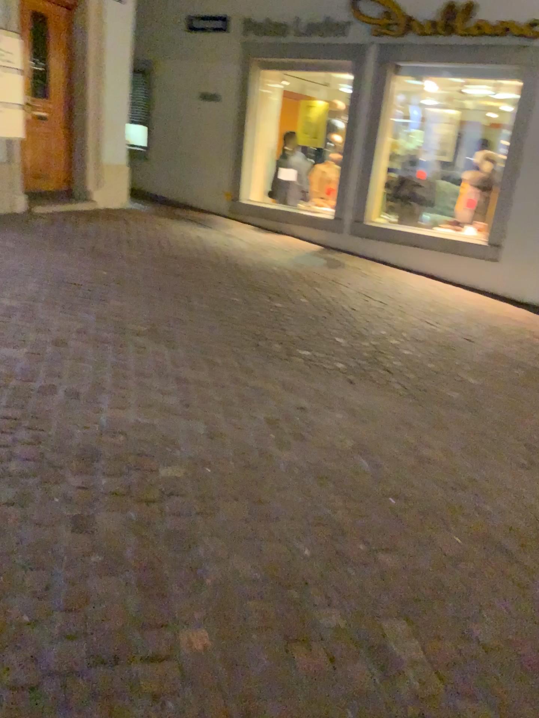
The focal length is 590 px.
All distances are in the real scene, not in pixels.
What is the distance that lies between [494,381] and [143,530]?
10.9 ft

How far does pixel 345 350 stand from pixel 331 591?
2565 millimetres

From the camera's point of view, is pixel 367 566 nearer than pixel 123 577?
No

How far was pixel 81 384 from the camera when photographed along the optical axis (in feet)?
9.47

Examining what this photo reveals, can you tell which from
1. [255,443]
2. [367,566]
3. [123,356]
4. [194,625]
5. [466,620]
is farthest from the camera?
[123,356]

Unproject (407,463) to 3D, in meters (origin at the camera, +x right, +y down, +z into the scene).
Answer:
(0.67, 0.54, 2.89)

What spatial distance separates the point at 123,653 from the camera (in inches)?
59.4

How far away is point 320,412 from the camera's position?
3.22 m

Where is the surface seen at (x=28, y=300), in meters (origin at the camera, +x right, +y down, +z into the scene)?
(-1.55, -0.33, 3.83)

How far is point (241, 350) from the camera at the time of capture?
384 cm

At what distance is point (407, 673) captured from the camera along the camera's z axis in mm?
1658

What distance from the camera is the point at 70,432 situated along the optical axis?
8.03 feet

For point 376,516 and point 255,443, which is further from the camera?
point 255,443

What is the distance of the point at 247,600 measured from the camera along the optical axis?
1787 mm

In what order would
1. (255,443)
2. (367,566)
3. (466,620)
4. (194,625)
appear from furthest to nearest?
1. (255,443)
2. (367,566)
3. (466,620)
4. (194,625)

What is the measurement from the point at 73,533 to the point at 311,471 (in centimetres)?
109

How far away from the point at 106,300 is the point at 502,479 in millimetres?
2809

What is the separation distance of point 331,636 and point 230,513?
23.8 inches

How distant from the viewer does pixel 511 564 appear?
2.30m

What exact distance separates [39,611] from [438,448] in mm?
2163

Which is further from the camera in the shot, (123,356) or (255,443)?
(123,356)

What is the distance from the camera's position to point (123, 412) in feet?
8.92

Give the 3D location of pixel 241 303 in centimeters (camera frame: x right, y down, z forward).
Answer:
(-22, -40, 489)
